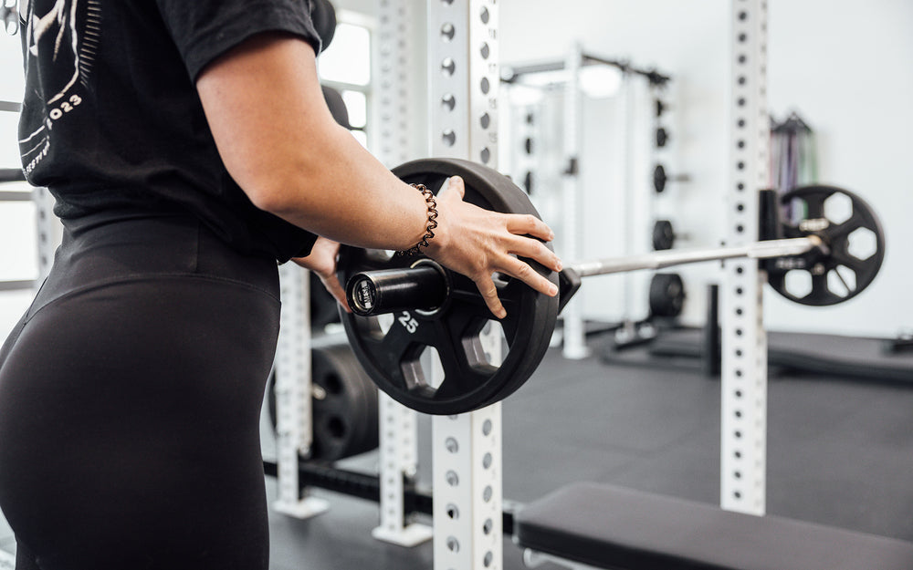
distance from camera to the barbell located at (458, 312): 2.23 metres
